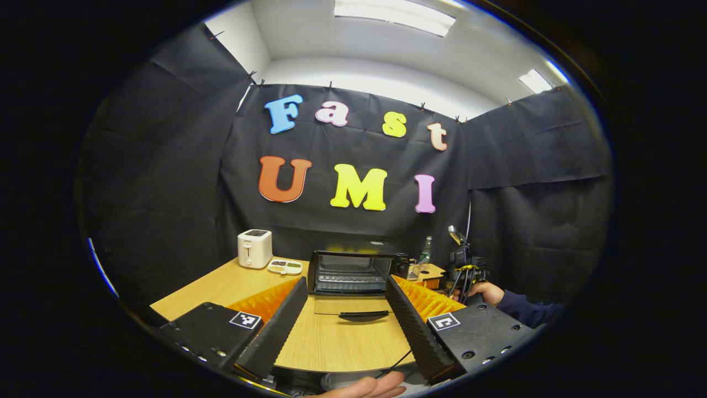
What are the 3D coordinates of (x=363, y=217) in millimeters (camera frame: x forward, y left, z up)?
(1019, -74, -94)

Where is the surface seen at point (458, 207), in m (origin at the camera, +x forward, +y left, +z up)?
(1.117, -0.784, -0.035)

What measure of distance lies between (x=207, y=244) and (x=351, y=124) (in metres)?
1.215

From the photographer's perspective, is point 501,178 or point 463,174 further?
point 463,174

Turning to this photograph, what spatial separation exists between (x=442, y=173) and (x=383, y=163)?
455mm

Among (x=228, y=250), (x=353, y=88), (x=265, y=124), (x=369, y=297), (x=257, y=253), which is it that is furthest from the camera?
(x=353, y=88)

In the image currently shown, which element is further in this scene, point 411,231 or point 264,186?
point 411,231

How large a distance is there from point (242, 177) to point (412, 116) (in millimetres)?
1286

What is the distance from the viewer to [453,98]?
1310 millimetres

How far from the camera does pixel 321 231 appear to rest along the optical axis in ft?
3.168

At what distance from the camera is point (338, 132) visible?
1.041m

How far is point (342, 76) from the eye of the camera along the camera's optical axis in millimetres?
1115

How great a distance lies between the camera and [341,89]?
1073 millimetres

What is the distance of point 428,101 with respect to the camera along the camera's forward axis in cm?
123.1

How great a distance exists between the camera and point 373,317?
0.350 metres

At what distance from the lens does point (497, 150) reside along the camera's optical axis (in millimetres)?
915

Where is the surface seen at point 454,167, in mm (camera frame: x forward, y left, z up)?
(1180, -802, 318)

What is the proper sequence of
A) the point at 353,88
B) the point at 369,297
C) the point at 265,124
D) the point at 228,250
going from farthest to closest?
the point at 353,88 → the point at 265,124 → the point at 228,250 → the point at 369,297

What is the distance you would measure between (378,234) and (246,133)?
1.080 m

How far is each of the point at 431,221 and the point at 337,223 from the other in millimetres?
628

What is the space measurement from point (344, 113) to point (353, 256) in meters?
1.038

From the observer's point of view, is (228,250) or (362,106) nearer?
(228,250)

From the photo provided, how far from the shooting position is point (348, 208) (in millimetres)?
1010
